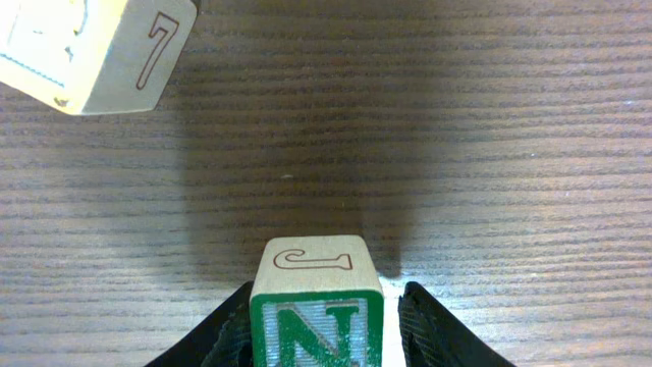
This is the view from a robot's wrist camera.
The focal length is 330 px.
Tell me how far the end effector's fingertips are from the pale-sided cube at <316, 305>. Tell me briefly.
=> That's about 0.024 m.
